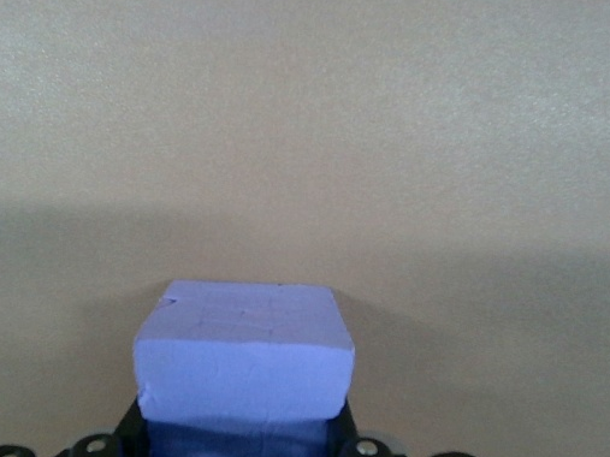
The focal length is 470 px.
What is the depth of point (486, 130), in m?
0.168
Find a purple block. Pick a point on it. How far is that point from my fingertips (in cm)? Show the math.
Where the fingertips would meet: pixel (244, 420), depth ≈ 16.4 cm
Purple block: pixel (225, 352), depth ≈ 12.3 cm
Ahead = object depth - fingertip depth = 12.3 - 16.4 = -4.1 cm
Right of the fingertips ≈ -0.2 cm
Down from the fingertips ≈ -3.4 cm
Straight-line distance = √(ahead² + right² + down²) = √((-4.1)² + (-0.2)² + (-3.4)²) = 5.3 cm
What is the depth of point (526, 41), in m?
0.163
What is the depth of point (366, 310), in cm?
18.0
